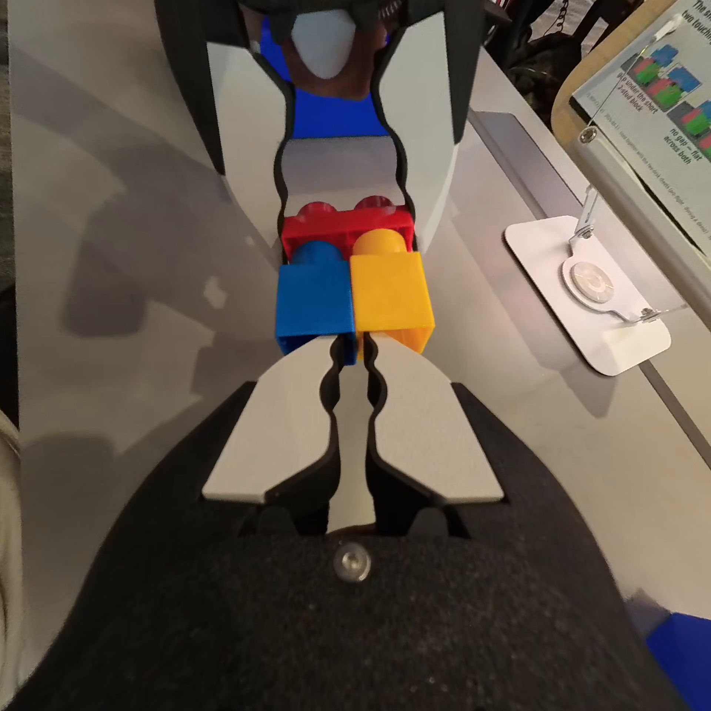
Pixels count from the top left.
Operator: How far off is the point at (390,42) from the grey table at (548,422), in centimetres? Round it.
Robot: 32 cm
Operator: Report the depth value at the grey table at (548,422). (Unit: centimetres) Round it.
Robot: 30 cm
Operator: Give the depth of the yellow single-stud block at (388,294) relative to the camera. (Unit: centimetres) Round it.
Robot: 12 cm
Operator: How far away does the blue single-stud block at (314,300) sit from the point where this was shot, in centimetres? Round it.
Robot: 12 cm
